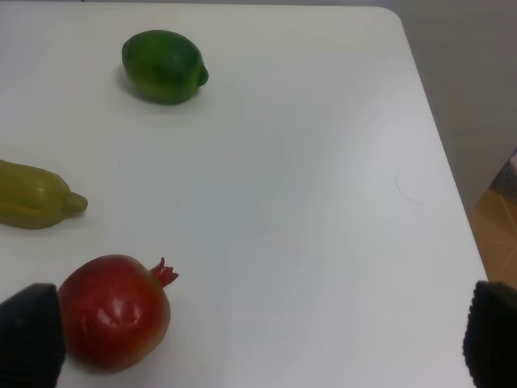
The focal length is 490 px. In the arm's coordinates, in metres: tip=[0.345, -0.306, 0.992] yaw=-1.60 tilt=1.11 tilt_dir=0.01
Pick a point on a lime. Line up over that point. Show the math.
Lime: pixel (164, 67)
Spot straight below the gripper: below the picture
Offset right in the picture ≈ -0.099 m
Offset up in the picture ≈ 0.359 m
Picture right, in the arm's axes = (cos(yaw), sin(yaw)) = (cos(-1.60), sin(-1.60)) = (-0.029, -1.000)
Picture up, in the arm's axes = (-sin(yaw), cos(yaw)) = (1.000, -0.029)
Move = offset right × picture right + offset up × picture up = -0.099 × (-0.029, -1.000) + 0.359 × (1.000, -0.029) = (0.362, 0.089) m
Target = tip + move = (0.345, -0.306) + (0.362, 0.089) = (0.707, -0.217) m
Length of the move = √(0.362² + 0.089²) = 0.373 m
Lined up already (within 0.02 m)? 0.373 ≥ 0.02, so no
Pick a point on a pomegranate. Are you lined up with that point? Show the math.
Pomegranate: pixel (113, 311)
Spot straight below the gripper: below the picture
Offset right in the picture ≈ -0.100 m
Offset up in the picture ≈ 0.091 m
Picture right, in the arm's axes = (cos(yaw), sin(yaw)) = (cos(-1.60), sin(-1.60)) = (-0.029, -1.000)
Picture up, in the arm's axes = (-sin(yaw), cos(yaw)) = (1.000, -0.029)
Move = offset right × picture right + offset up × picture up = -0.100 × (-0.029, -1.000) + 0.091 × (1.000, -0.029) = (0.094, 0.097) m
Target = tip + move = (0.345, -0.306) + (0.094, 0.097) = (0.439, -0.209) m
Length of the move = √(0.094² + 0.097²) = 0.135 m
Lined up (within 0.02 m)? 0.135 ≥ 0.02, so no
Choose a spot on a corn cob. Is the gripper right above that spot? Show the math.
Corn cob: pixel (33, 194)
Spot straight below the gripper: below the picture
Offset right in the picture ≈ -0.195 m
Offset up in the picture ≈ 0.216 m
Picture right, in the arm's axes = (cos(yaw), sin(yaw)) = (cos(-1.60), sin(-1.60)) = (-0.029, -1.000)
Picture up, in the arm's axes = (-sin(yaw), cos(yaw)) = (1.000, -0.029)
Move = offset right × picture right + offset up × picture up = -0.195 × (-0.029, -1.000) + 0.216 × (1.000, -0.029) = (0.222, 0.189) m
Target = tip + move = (0.345, -0.306) + (0.222, 0.189) = (0.567, -0.117) m
Length of the move = √(0.222² + 0.189²) = 0.292 m
Lined up (within 0.02 m)? 0.292 ≥ 0.02, so no
